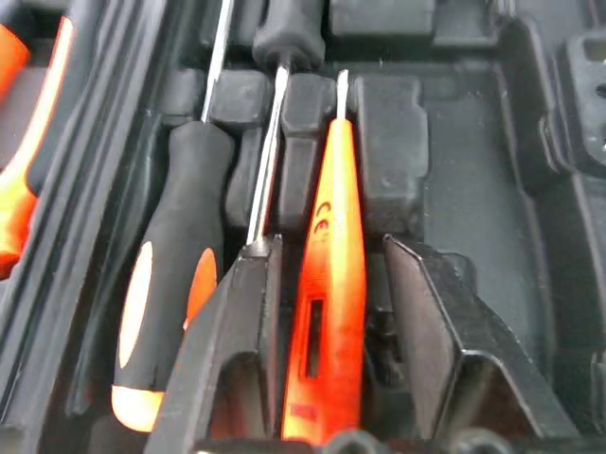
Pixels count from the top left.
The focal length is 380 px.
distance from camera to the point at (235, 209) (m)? Approximately 0.111 m
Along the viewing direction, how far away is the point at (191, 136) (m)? Approximately 0.114 m
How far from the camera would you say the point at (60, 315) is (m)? Approximately 0.097 m
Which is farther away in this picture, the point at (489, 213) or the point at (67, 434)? The point at (489, 213)
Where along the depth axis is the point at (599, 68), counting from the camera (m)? Approximately 0.101 m
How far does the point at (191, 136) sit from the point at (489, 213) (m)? Approximately 0.095 m
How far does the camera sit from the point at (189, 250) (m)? Approximately 0.102 m
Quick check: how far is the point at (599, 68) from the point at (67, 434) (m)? Approximately 0.169 m
